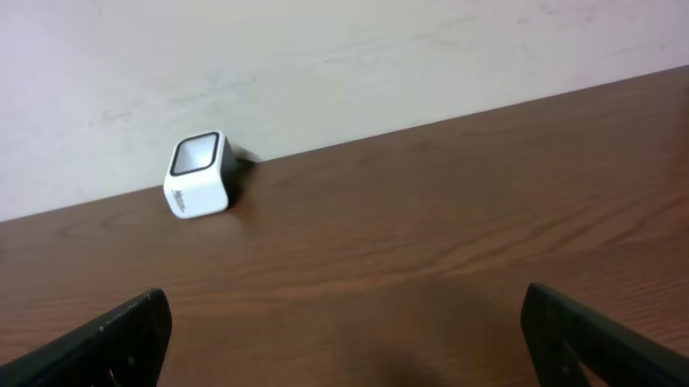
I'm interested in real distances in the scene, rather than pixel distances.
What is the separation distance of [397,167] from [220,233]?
25.8cm

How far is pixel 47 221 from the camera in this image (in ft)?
2.108

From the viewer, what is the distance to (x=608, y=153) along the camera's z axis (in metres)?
0.402

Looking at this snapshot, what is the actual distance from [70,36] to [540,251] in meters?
0.692

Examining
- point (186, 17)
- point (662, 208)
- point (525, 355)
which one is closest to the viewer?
point (525, 355)

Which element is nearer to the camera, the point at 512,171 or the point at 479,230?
the point at 479,230

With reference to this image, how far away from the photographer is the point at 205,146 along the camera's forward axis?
20.80 inches

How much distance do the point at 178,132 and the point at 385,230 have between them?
42.5 centimetres

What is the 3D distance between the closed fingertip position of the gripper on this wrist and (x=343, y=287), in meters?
0.240

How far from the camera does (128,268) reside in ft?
1.465

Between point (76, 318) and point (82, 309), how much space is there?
1.5cm

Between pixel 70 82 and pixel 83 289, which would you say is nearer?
pixel 83 289

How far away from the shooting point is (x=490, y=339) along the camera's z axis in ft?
0.826

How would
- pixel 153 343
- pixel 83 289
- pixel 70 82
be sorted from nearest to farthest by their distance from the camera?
pixel 153 343, pixel 83 289, pixel 70 82

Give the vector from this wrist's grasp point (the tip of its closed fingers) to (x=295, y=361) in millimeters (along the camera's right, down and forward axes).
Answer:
(-36, 100, 181)

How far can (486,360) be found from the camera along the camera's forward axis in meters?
0.239

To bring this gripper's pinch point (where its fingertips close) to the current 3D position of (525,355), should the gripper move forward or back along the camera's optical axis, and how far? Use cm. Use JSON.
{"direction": "forward", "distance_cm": 14.1}

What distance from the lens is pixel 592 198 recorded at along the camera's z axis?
13.61 inches

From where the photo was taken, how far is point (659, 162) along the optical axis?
36.6 cm

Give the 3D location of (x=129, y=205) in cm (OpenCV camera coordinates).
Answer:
(-37.2, 2.4, 60.9)

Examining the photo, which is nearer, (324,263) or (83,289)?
(324,263)

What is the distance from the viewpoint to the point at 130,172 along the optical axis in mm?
646

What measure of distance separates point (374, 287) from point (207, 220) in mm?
287

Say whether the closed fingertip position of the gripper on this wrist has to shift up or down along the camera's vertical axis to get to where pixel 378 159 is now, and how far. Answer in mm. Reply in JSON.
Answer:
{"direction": "up", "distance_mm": 83}

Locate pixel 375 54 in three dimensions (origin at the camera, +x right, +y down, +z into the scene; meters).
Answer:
(0.052, -0.213, 0.538)

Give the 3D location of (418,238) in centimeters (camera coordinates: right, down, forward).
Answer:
(7.9, 4.8, 36.1)

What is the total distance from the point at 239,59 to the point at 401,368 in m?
0.488
